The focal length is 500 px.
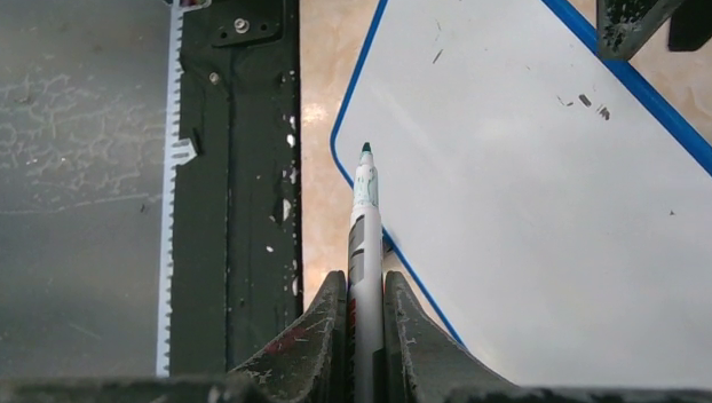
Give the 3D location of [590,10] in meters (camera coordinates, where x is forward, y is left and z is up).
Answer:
(0.381, -0.184, 0.150)

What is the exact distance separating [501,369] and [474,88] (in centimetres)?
17.0

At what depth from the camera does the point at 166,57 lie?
49.1cm

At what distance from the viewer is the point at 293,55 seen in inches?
17.92

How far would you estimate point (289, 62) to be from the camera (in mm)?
454

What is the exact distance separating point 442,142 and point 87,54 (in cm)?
41.8

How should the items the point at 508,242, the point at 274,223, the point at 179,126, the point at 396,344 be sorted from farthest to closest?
the point at 179,126
the point at 274,223
the point at 508,242
the point at 396,344

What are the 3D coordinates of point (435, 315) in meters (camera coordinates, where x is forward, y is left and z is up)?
(0.342, -0.056, -0.080)

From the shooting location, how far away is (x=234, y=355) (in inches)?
16.05

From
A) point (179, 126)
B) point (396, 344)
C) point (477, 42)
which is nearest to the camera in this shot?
point (396, 344)

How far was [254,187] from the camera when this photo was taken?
43.6cm

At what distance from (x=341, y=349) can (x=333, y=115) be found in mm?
360

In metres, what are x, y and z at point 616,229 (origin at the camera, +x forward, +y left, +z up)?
(0.205, -0.112, -0.012)

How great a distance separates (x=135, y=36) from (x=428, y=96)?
36.1cm

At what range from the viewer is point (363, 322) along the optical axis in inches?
4.02

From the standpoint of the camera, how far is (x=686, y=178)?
176 millimetres

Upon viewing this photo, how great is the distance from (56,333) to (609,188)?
475 mm

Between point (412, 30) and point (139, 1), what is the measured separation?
36.5 centimetres

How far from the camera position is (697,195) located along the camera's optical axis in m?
0.174

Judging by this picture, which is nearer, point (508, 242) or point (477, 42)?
point (477, 42)

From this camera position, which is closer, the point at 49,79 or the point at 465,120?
the point at 465,120

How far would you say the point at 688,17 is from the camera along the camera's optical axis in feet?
0.611

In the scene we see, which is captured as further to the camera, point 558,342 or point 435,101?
point 435,101
